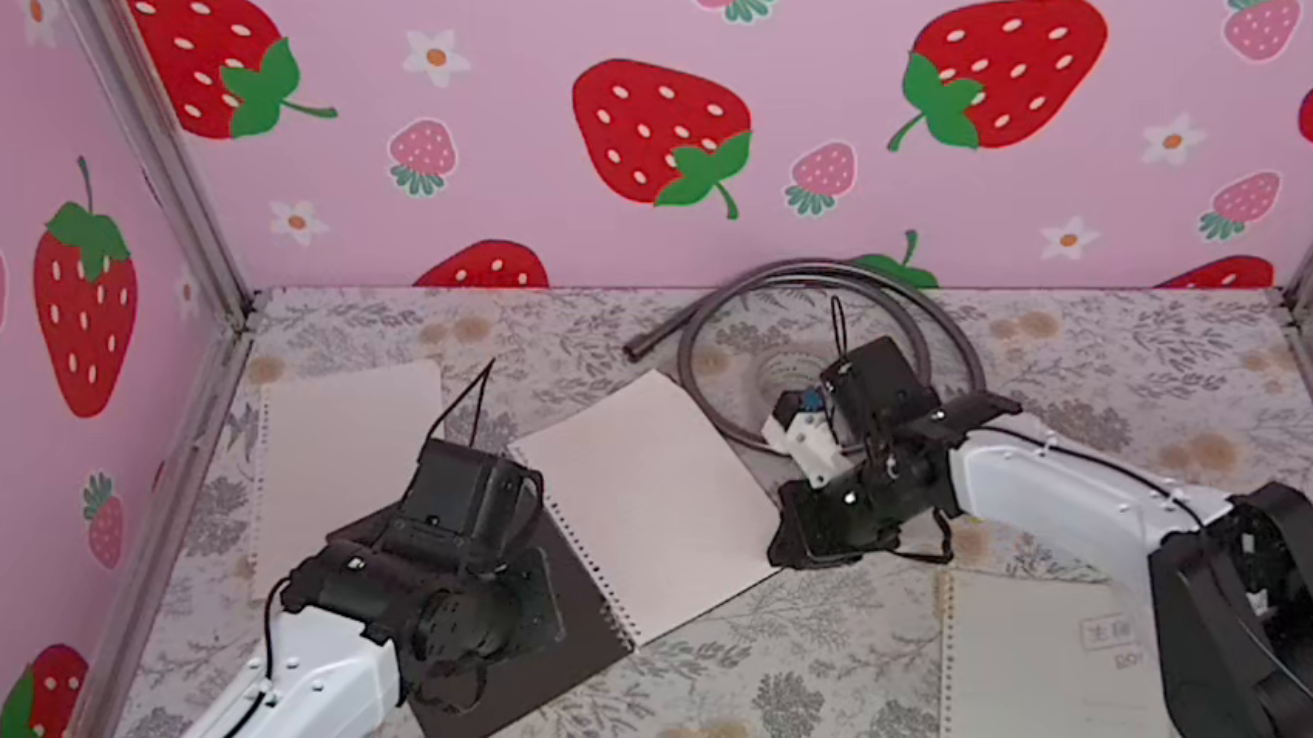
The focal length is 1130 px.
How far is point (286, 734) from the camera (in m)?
0.507
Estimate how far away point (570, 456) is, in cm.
111.1
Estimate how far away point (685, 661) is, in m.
0.967
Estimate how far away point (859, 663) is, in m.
0.966
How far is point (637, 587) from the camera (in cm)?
99.8
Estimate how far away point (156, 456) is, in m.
1.150
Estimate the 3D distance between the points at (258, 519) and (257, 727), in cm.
60.0
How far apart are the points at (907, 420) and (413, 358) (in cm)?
59.3
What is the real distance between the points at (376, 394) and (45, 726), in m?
0.410
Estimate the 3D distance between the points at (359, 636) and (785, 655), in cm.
48.9
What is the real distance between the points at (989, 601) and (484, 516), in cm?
51.4
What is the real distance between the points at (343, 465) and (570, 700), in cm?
34.3
